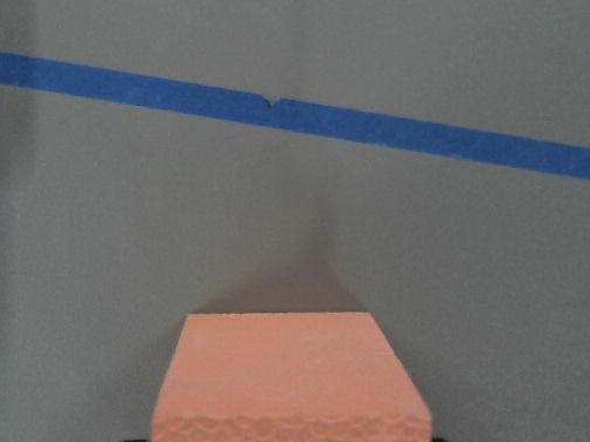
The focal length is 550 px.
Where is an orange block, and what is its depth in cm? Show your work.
Position in the image: (287, 372)
Edges: (165, 377), (409, 377)
Size in pixels = 409 - 165 = 244 px
Real size ~ 6.0 cm
Depth = focal length * real size / size in pixels = 550 * 6.0 / 244 = 13.5 cm
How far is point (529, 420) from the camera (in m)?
0.182
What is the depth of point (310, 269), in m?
0.178
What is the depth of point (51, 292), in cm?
17.9
